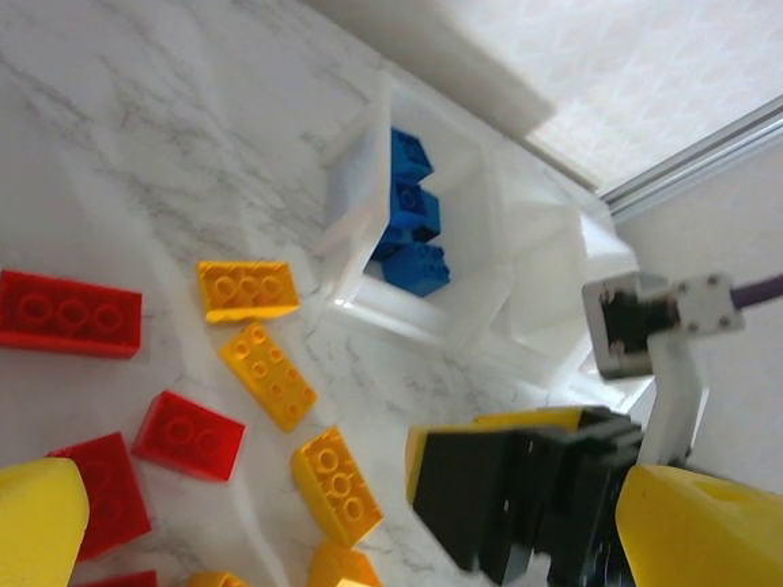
Were the blue lego @ <419, 271> swapped with the yellow lego @ <256, 359>, would the blue lego @ <419, 271> move toward the left side of the frame?
Answer:
yes
True or false: from the camera, it is false that the long red lego @ <44, 313> is left of the yellow lego @ <256, 359>?
Answer:
false
To look directly at the long red lego @ <44, 313>, should a person sharing the camera's viewpoint turn right or left?
Answer:
left
Would an on-camera flash light the blue lego @ <419, 271> more strongly than the long red lego @ <44, 313>?
Answer:
no
